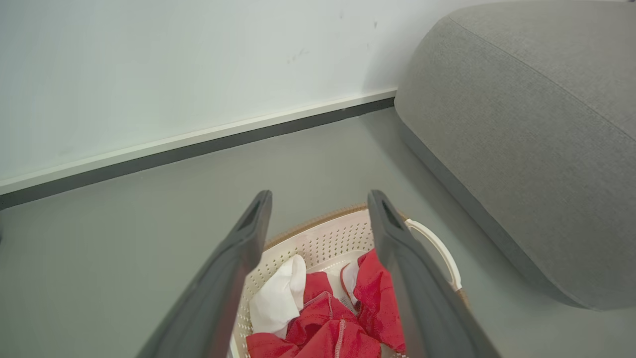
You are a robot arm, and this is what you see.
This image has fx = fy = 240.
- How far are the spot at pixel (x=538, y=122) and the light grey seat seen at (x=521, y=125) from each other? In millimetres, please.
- 21 millimetres.
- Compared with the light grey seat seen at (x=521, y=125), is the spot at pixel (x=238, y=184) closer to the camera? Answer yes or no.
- No.
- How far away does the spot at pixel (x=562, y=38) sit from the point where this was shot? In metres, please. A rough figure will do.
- 0.33 metres.
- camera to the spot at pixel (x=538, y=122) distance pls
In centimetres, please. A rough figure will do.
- 32 centimetres.
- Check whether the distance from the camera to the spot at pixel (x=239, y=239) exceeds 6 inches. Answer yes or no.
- No.
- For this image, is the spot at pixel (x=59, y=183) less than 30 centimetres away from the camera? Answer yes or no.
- No.
